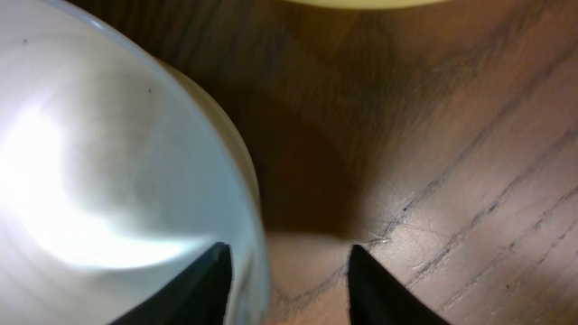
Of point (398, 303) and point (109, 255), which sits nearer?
point (398, 303)

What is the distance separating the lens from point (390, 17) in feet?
0.29

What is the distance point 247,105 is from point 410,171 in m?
0.06

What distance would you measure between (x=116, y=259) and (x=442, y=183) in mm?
125

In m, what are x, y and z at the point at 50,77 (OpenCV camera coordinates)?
(-0.080, -0.029, 0.099)

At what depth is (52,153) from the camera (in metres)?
0.11

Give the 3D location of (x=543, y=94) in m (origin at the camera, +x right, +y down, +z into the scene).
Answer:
(0.078, -0.020, 0.088)

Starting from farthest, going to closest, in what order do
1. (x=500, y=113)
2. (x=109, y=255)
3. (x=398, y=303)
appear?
(x=109, y=255) > (x=500, y=113) > (x=398, y=303)

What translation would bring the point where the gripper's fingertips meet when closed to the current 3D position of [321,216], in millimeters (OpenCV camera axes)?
(13, -15, 13)

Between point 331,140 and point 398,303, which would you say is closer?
point 398,303

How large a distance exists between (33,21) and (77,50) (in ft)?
0.06

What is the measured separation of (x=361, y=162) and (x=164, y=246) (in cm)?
8.0

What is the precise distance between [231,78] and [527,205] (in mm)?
109

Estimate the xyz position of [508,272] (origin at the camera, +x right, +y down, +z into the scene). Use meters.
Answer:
(0.081, 0.040, 0.106)

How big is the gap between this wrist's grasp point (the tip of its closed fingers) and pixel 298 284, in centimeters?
2.8

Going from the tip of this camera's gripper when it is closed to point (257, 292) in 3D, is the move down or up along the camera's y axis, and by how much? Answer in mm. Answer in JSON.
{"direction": "down", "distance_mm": 19}

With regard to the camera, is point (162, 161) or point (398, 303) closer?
point (398, 303)

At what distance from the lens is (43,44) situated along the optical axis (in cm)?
9.5

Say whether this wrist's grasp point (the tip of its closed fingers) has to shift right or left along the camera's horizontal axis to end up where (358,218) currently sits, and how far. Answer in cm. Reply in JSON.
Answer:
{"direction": "right", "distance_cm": 2.6}

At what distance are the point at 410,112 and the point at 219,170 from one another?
2.60 inches

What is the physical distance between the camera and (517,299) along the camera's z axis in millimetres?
108

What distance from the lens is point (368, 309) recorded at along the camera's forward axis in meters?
0.07

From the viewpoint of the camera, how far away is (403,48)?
89mm

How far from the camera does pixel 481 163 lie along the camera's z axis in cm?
9.6

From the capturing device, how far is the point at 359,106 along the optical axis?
9.6cm

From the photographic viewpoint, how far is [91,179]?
0.354 ft

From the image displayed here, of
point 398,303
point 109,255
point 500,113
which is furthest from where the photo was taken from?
point 109,255
